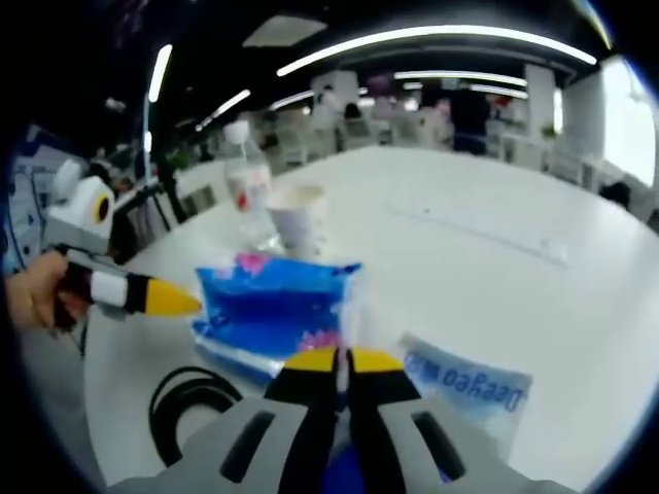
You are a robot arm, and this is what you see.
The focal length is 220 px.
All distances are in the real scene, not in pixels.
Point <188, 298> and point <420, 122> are 2453 mm apart.
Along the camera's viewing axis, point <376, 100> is 2794 mm out.
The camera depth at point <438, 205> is 342 mm.
